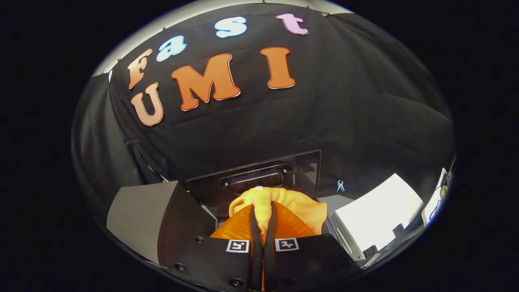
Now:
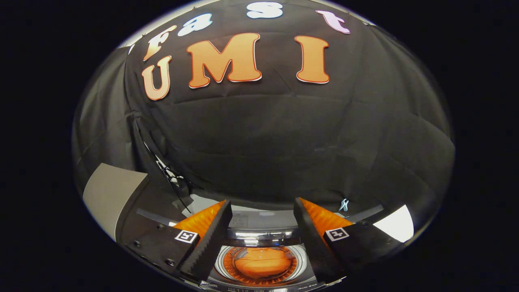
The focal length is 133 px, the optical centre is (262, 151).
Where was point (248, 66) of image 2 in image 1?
[227, 85]
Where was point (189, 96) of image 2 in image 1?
[183, 118]
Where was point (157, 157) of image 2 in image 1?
[163, 177]
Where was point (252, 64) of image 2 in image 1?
[231, 82]
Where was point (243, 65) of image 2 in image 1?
[223, 85]
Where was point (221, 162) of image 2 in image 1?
[223, 169]
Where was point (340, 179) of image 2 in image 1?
[328, 163]
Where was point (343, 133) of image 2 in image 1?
[318, 123]
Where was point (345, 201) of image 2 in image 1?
[340, 182]
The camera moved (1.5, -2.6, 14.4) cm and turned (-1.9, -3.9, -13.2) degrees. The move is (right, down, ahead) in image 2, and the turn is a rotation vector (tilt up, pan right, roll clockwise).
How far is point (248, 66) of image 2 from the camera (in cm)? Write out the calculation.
Match in image 1: (227, 85)
Lens distortion: too large to triangulate
Estimated depth ≈ 50.1 cm
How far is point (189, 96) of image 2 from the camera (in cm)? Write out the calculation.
Match in image 1: (183, 118)
Lens distortion: too large to triangulate
Estimated depth ≈ 60.0 cm
